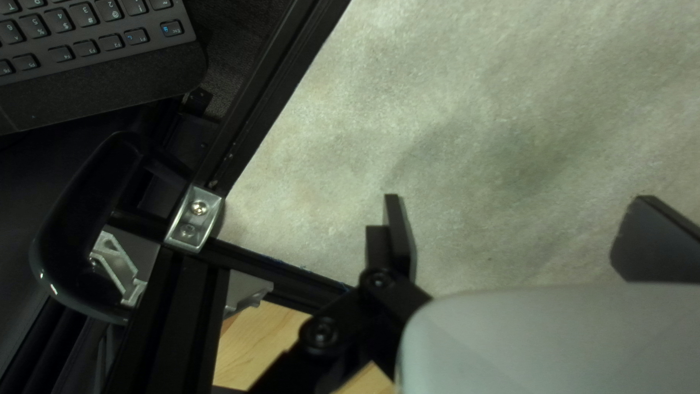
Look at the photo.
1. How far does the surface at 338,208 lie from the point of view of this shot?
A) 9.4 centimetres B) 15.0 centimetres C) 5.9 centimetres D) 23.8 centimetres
D
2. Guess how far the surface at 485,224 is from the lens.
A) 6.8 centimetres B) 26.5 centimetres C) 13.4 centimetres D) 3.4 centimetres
B
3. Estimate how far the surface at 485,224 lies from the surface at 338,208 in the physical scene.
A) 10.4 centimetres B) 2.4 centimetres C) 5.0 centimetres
A
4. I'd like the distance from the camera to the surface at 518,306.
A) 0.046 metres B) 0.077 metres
B
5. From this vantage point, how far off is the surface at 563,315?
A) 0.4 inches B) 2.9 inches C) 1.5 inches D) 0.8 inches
B
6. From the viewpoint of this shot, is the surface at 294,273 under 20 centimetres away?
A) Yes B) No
B
